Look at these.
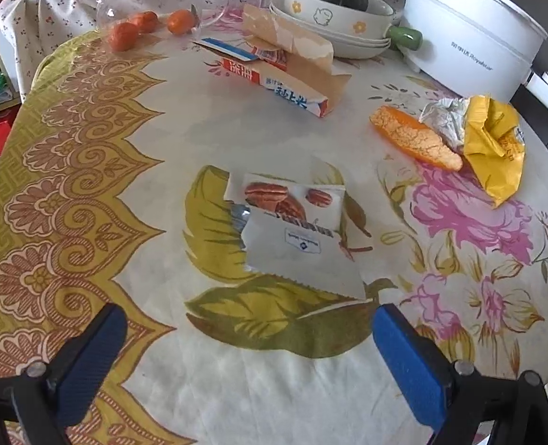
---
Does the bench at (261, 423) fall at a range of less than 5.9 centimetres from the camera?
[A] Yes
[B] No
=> [B] No
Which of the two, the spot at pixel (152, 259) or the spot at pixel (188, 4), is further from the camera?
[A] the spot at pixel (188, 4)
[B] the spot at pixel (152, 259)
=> [A] the spot at pixel (188, 4)
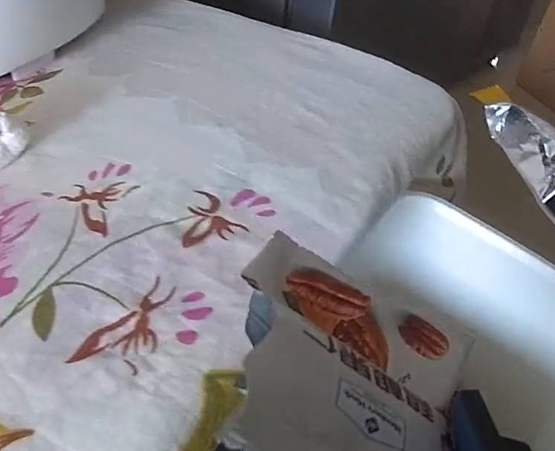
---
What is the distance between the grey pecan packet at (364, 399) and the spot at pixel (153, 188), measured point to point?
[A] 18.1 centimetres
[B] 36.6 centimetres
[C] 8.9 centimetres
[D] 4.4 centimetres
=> [A] 18.1 centimetres
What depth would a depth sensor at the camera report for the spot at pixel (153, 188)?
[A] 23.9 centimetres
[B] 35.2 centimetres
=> [A] 23.9 centimetres
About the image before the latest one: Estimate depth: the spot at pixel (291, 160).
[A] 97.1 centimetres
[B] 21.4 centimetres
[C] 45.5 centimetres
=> [B] 21.4 centimetres
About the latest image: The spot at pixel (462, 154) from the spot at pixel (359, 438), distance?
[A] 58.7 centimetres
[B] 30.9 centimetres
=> [B] 30.9 centimetres
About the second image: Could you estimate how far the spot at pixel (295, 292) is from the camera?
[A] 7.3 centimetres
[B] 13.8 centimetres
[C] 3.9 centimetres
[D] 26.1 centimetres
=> [B] 13.8 centimetres
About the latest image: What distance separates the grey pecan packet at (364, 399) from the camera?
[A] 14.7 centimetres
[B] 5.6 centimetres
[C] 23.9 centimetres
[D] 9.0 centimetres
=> [D] 9.0 centimetres
